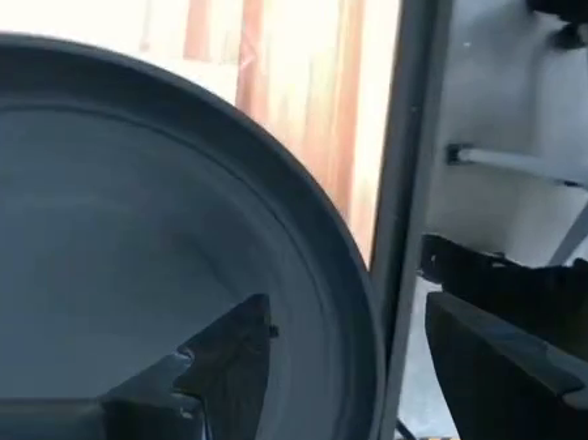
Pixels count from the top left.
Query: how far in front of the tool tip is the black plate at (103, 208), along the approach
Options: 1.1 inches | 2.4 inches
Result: 1.1 inches
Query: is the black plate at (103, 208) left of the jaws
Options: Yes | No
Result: Yes
